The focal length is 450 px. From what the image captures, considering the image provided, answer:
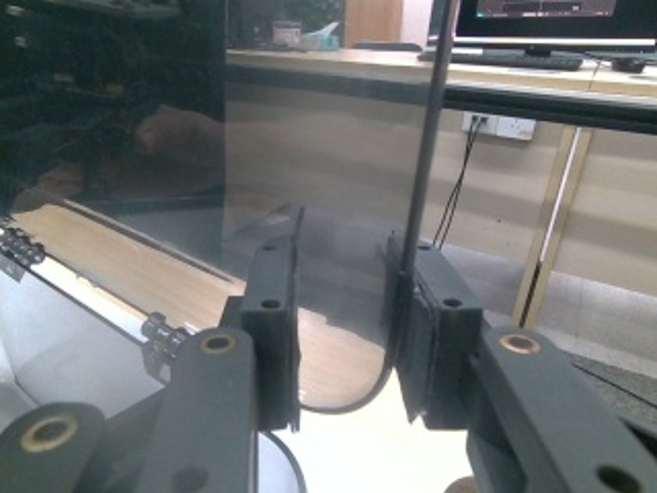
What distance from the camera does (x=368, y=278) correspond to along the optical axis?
0.091m

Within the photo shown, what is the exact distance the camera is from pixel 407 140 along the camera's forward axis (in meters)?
0.079

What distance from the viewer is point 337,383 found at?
0.329ft

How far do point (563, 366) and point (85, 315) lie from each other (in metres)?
0.146

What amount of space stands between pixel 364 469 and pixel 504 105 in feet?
2.470

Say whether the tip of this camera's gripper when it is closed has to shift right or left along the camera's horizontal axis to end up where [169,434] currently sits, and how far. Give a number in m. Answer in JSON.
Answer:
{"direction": "left", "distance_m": 0.021}

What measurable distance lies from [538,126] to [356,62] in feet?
3.849

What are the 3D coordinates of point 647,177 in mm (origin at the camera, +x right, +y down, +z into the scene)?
(727, -157, 1050)

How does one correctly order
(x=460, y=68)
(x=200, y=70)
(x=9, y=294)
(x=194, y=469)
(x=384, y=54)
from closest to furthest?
(x=194, y=469), (x=384, y=54), (x=200, y=70), (x=9, y=294), (x=460, y=68)

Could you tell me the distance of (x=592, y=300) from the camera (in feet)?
4.982

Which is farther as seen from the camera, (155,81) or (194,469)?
(155,81)

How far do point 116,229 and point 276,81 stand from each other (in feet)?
0.341

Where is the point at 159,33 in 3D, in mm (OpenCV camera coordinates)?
(-42, -52, 107)

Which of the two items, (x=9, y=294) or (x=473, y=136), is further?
(x=473, y=136)

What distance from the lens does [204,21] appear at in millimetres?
96

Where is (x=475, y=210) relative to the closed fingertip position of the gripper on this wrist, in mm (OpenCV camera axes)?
(405, -107, 1155)

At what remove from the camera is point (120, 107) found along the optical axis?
0.136 m

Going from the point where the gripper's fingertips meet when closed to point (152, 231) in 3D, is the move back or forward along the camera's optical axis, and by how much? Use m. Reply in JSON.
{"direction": "forward", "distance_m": 0.034}

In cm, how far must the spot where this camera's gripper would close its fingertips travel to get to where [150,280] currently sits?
7.9

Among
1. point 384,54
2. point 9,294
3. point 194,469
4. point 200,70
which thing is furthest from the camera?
point 9,294

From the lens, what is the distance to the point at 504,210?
1.233 m

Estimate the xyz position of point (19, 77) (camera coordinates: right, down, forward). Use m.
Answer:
(-0.121, -0.066, 0.167)

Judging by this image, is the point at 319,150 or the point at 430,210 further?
the point at 430,210

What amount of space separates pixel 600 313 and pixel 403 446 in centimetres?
150.8

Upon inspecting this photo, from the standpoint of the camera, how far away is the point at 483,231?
50.56 inches

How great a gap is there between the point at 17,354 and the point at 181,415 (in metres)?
0.222

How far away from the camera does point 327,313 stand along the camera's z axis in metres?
0.099
